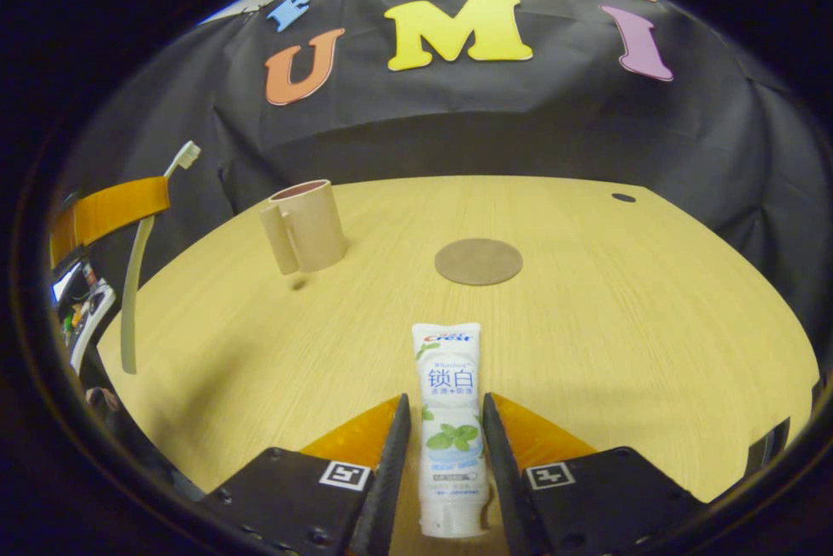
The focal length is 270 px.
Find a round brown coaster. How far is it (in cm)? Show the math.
Location: (478, 261)
Edge pixels: (435, 262), (522, 262)
Size in the image = 522 - 435 = 87 px
Actual size ≈ 9.6 cm
Distance = focal length · actual size / size in the image = 270 · 9.6 / 87 = 29.8 cm
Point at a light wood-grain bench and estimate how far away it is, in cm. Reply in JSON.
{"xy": [627, 324], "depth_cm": 20.0}
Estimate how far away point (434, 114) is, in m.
0.538
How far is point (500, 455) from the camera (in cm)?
8.8
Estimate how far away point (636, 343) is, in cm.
18.2
